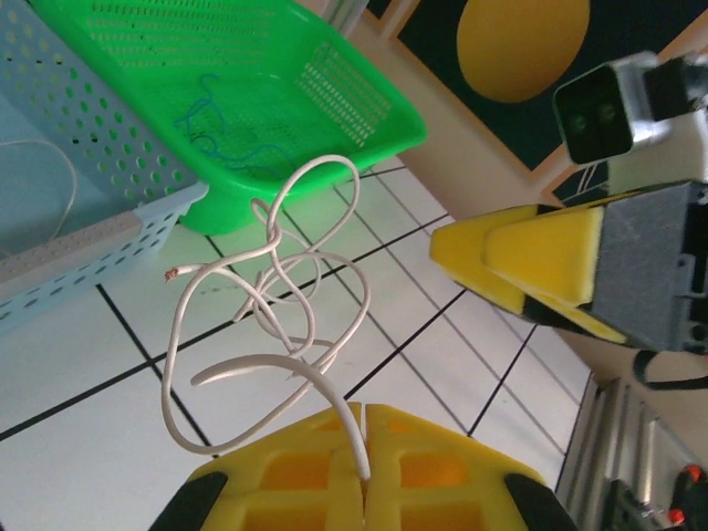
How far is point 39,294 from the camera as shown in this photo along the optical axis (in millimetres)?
241

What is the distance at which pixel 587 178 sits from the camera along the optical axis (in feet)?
2.00

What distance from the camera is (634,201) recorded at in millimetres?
145

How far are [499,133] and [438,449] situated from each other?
0.66 m

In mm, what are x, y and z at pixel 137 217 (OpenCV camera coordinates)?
(-120, -28, 244)

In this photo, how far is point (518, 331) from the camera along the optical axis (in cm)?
56.7

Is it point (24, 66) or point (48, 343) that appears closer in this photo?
point (48, 343)

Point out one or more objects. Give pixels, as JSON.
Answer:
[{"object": "blue cable", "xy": [222, 122]}]

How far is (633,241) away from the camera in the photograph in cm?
14.6

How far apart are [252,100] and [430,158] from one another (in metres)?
0.32

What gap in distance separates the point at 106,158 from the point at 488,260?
29.4cm

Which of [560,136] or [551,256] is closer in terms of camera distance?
[551,256]

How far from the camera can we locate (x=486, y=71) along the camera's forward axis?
64.4cm

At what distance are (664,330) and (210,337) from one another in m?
0.27

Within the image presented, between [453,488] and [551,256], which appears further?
[551,256]

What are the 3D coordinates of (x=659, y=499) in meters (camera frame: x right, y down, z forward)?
(0.364, 0.273, 0.512)

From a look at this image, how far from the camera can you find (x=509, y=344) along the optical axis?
21.12 inches

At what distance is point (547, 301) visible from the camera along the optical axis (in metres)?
0.16
